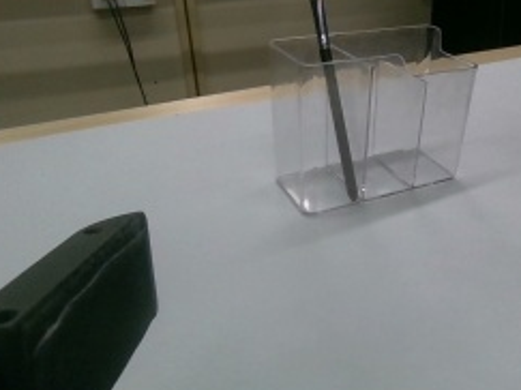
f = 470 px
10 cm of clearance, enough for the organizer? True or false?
false
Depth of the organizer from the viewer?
I'd estimate 28.4 cm.
